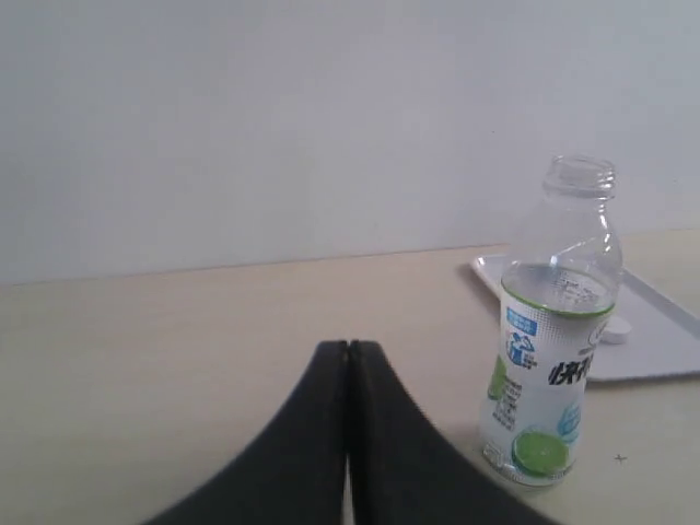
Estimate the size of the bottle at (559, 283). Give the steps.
True size ≈ 22.3 cm
Endpoints: (510, 478), (591, 159)
Apparent size = √((591 − 510)² + (478 − 159)²) = 329 px
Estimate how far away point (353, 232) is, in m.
0.711
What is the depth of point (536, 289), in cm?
33.4
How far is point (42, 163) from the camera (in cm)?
58.4
